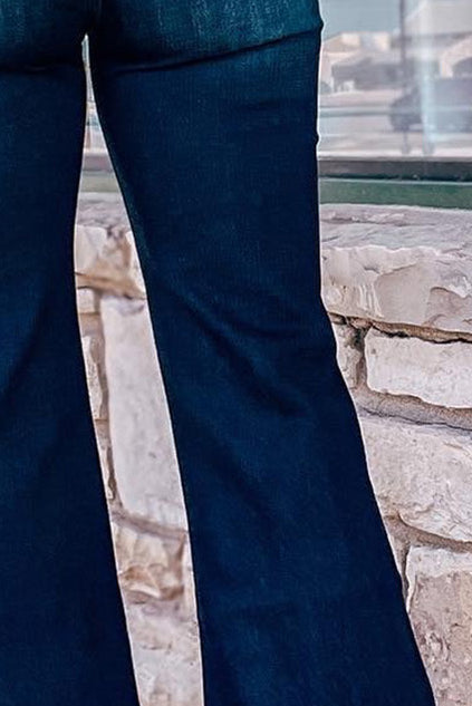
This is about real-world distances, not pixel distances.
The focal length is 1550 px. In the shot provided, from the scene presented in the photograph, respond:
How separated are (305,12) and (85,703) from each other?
0.68 m

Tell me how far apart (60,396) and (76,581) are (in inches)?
7.1

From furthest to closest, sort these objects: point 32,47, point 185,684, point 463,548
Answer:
1. point 185,684
2. point 463,548
3. point 32,47

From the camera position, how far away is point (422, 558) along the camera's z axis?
1952mm

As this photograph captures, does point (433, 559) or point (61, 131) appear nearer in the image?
point (61, 131)

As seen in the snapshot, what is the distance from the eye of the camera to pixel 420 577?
1958mm

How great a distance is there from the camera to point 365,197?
226 centimetres

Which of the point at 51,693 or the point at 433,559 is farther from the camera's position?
the point at 433,559

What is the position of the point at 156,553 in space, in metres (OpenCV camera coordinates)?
(-0.13, 0.32, 2.43)

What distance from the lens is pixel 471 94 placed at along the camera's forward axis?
86.1 inches

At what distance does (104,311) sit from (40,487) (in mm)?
1093

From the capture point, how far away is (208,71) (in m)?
1.39

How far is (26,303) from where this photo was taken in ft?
4.53

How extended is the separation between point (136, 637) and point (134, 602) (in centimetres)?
6

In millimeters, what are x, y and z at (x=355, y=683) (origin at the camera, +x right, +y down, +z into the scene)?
(114, 317, 1478)

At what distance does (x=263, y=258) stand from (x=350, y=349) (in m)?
0.62

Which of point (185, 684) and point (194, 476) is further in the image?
point (185, 684)

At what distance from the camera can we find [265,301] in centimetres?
142

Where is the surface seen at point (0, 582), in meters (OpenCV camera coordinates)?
(-0.21, 0.21, 1.39)

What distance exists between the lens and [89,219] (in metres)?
2.49

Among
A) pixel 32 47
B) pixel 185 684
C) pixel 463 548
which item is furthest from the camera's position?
pixel 185 684

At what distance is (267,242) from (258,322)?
0.24 ft

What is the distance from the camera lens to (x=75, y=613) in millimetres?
1456
